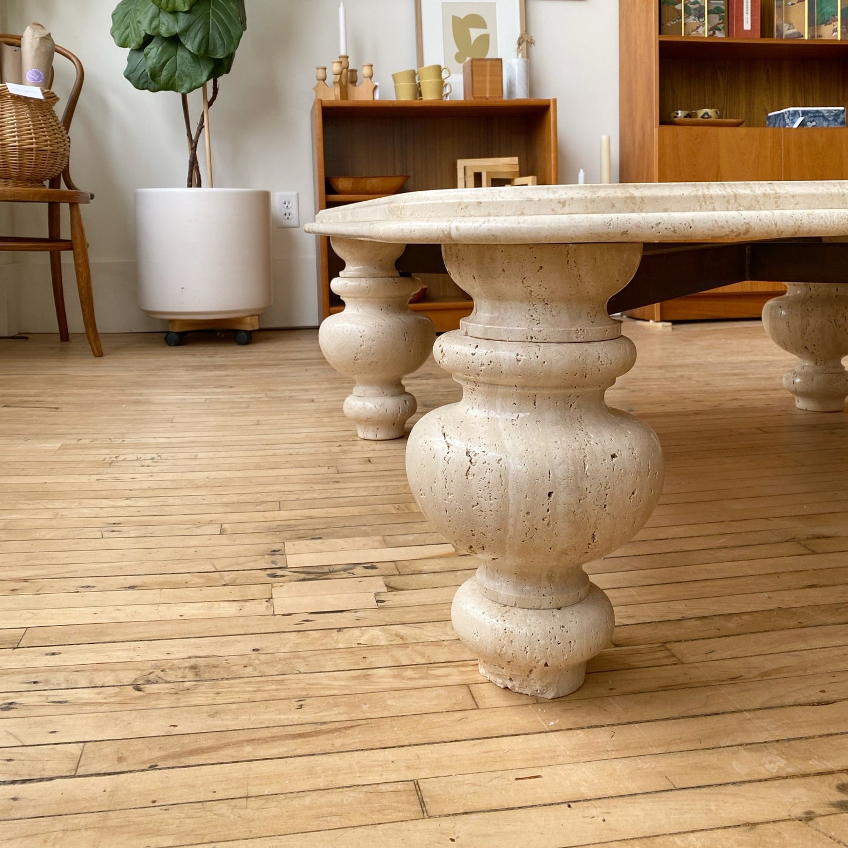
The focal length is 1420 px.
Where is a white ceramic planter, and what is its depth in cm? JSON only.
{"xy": [203, 251], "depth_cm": 434.0}
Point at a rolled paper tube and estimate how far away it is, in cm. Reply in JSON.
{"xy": [36, 56], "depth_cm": 414.9}
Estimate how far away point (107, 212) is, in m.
4.748
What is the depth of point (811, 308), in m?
3.241
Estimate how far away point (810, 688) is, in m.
2.318
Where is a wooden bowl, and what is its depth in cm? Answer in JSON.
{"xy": [366, 184], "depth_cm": 448.0}
